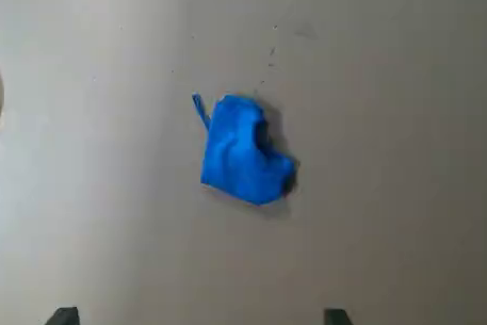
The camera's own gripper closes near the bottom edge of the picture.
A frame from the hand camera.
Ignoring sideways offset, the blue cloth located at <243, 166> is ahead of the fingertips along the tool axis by 42.7cm.
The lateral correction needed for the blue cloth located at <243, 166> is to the right.
